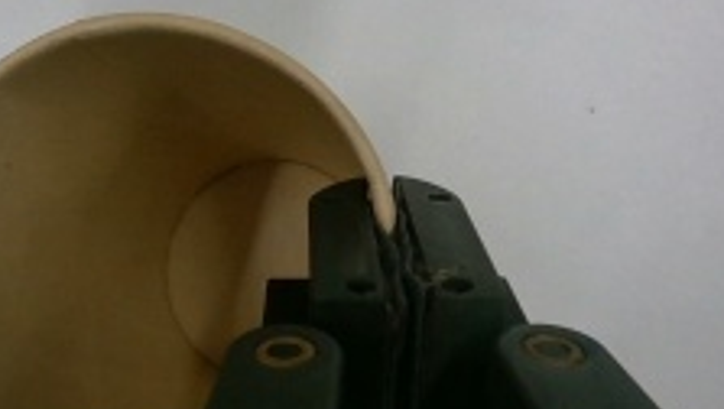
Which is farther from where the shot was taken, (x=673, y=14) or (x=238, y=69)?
(x=673, y=14)

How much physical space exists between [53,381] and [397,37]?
118 millimetres

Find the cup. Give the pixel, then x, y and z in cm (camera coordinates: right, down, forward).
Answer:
(112,251), at (-5.8, 1.1, 16.1)

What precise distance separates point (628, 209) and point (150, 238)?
11.9 cm

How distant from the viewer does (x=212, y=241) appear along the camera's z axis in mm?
182

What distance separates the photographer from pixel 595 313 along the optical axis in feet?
0.59

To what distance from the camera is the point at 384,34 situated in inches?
7.35

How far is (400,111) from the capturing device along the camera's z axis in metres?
0.18

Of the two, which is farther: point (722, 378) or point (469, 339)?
point (722, 378)

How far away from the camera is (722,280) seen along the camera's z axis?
17.7 cm

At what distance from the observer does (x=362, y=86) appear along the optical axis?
0.19m

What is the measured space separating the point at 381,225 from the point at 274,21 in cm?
10.8

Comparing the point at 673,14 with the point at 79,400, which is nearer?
the point at 79,400

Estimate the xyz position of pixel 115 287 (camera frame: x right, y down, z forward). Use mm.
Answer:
(-58, 20, 162)

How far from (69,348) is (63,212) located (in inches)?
1.08

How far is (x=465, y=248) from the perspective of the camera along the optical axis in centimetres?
9.3

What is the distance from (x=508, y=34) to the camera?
7.24 inches

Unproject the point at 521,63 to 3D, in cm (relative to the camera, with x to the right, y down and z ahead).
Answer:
(4.0, -3.6, 18.3)
